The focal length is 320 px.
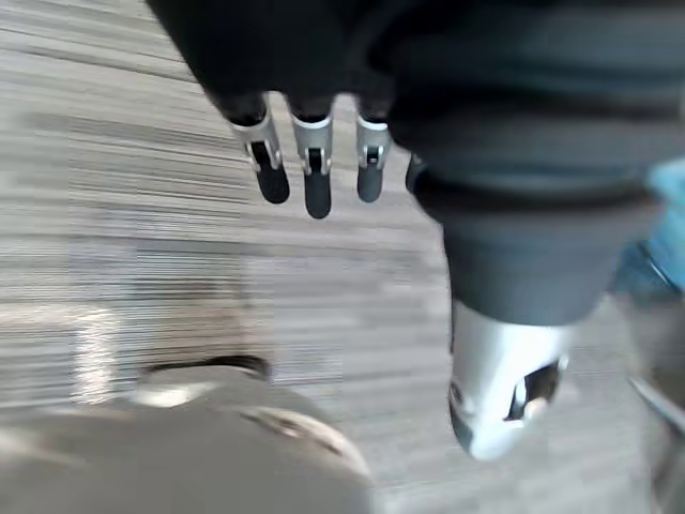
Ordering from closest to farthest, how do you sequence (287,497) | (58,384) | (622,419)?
1. (287,497)
2. (58,384)
3. (622,419)

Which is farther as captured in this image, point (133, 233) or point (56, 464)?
point (133, 233)

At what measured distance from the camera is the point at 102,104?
494 mm

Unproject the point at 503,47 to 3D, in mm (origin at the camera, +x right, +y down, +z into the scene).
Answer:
(20, -29, 43)

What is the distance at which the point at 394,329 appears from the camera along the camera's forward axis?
615 millimetres

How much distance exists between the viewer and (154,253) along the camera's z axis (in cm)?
49.0

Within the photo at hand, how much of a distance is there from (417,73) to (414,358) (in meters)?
0.618

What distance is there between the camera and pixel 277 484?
0.186 metres

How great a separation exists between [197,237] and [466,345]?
0.521 m

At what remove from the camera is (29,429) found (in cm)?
16.7

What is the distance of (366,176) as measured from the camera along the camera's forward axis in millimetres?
171

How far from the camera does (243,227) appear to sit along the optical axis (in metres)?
0.539

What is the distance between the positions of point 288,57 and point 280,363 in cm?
52.2

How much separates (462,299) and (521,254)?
0.057ft

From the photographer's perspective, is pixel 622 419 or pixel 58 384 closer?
pixel 58 384

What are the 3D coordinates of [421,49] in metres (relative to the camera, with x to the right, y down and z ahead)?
(0.010, -0.033, 0.049)

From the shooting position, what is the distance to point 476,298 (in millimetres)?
66

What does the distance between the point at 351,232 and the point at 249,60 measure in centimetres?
54.1

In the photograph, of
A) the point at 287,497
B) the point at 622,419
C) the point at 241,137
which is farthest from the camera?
the point at 622,419

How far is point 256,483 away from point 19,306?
46.7 cm

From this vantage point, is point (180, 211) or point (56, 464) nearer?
point (56, 464)

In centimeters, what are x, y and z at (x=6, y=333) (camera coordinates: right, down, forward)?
(-45.6, 9.1, 41.9)

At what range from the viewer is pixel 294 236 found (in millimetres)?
568
